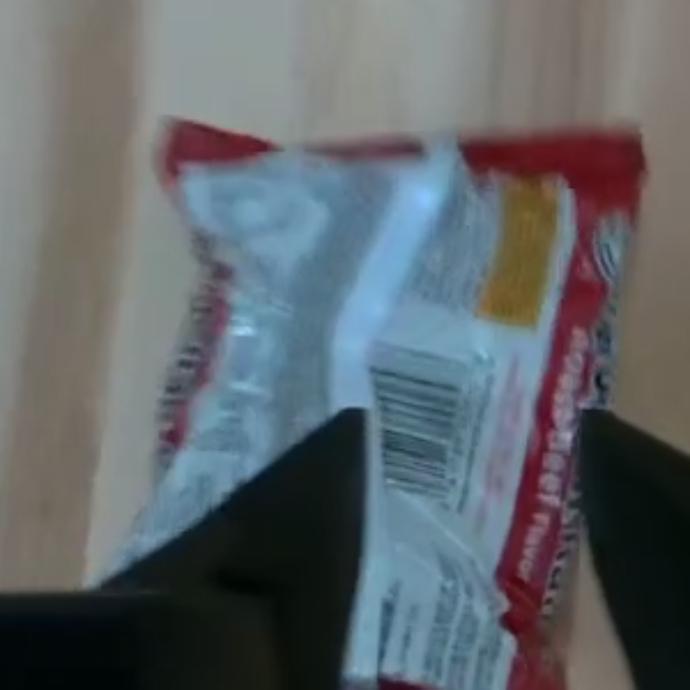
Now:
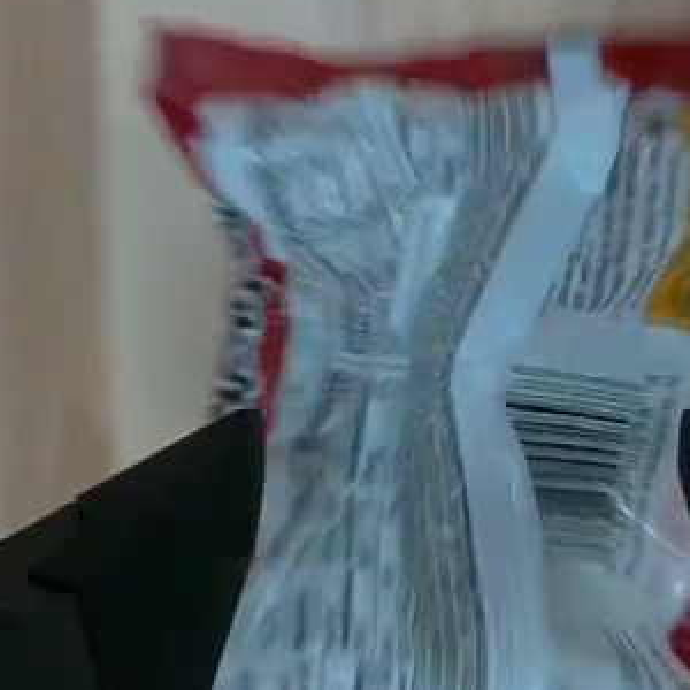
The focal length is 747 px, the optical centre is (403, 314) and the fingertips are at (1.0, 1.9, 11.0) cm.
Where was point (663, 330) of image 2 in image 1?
[485, 322]
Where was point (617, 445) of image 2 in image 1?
[451, 407]
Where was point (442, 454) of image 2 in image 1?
[318, 397]
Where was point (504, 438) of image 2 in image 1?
[365, 391]
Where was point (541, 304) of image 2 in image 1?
[397, 297]
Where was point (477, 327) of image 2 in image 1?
[350, 309]
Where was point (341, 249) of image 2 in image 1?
[266, 256]
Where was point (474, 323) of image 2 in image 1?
[348, 306]
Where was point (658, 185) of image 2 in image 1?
[481, 223]
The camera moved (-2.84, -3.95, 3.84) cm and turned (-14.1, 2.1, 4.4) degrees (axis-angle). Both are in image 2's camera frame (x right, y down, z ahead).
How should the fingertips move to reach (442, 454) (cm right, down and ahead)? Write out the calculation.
In image 1: (318, 397)
Lens distortion: small
Corrected for the turn = (318, 397) rotated by (14.1, -2.1, -4.4) degrees = (289, 220)
Shift in y = 220 - 454 = -234 px
Pixels from centre = 220 - 314 = -94 px
Depth = (focal length * move down - pixels from centre * move ahead) / shift = (747 * (-3.95) - (-94) * 3.84) / (-234) = (-2950.65 - (-360.96)) / (-234) = -2589.69 / (-234) = 11.1 cm
Right of the camera = (x - centre x) * depth / focal length = (442 - 403) * 11.1 / 747 = 0.6 cm
Down from the camera = (y - centre y) * depth / focal length = (454 - 314) * 11.1 / 747 = 2.1 cm
From the fingertips = (right, down, depth) - fingertips = (0.6, 2.1, 11.1) - (1.0, 1.9, 11.0) = (-0.4, 0.2, 0.1) cm
If I closed now, would that point be between the fingertips? yes
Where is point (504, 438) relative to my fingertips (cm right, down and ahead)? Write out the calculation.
In image 1: (365, 391)
Lens distortion: small
Corrected for the turn = (365, 391) rotated by (14.1, -2.1, -4.4) degrees = (336, 210)
Shift in y = 210 - 438 = -228 px
Pixels from centre = 210 - 314 = -104 px
Depth = (focal length * move down - pixels from centre * move ahead) / shift = (747 * (-3.95) - (-104) * 3.84) / (-228) = (-2950.65 - (-399.36)) / (-228) = -2551.29 / (-228) = 11.2 cm
Right of the camera = (x - centre x) * depth / focal length = (504 - 403) * 11.2 / 747 = 1.5 cm
Down from the camera = (y - centre y) * depth / focal length = (438 - 314) * 11.2 / 747 = 1.9 cm
From the fingertips = (right, down, depth) - fingertips = (1.5, 1.9, 11.2) - (1.0, 1.9, 11.0) = (0.5, 0.0, 0.2) cm
If I closed now, would that point be between the fingertips? yes
